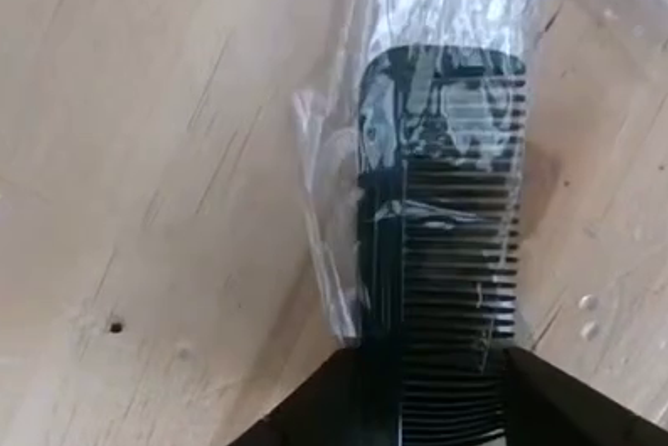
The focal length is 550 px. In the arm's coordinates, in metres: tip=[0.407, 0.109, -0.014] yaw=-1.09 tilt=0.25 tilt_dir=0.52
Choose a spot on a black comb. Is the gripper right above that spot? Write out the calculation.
Black comb: at (438, 308)
Where the gripper would land: (437, 367)
Offset right in the picture ≈ -0.002 m
Offset up in the picture ≈ 0.014 m
Picture right, in the arm's axes = (cos(yaw), sin(yaw)) = (cos(-1.09), sin(-1.09)) = (0.462, -0.887)
Picture up, in the arm's axes = (-sin(yaw), cos(yaw)) = (0.887, 0.462)
Move = offset right · picture right + offset up · picture up = -0.002 · (0.462, -0.887) + 0.014 · (0.887, 0.462) = (0.011, 0.008) m
Target = tip + move = (0.407, 0.109) + (0.011, 0.008) = (0.418, 0.117) m
Length of the move = √(0.011² + 0.008²) = 0.014 m
Lined up (within 0.02 m)? 0.014 < 0.02, so yes
